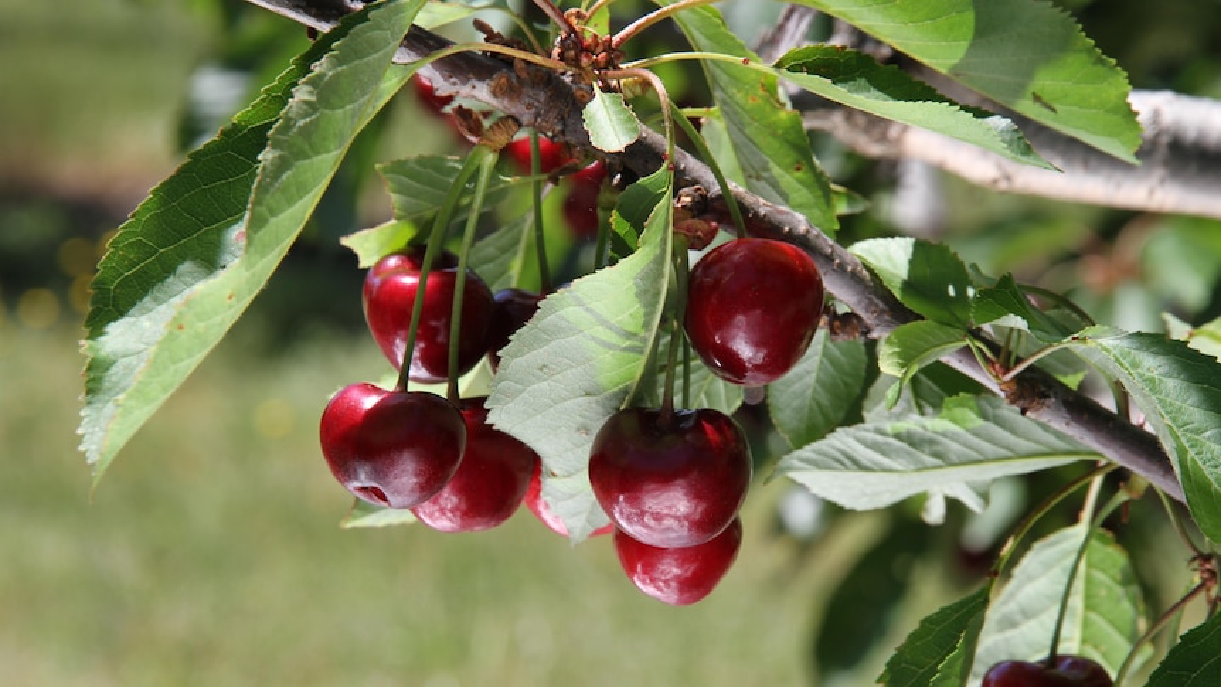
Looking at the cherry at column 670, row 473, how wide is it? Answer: That'd be about 2.4cm.
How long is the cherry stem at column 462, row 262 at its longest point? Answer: It measures roughly 4.2cm.
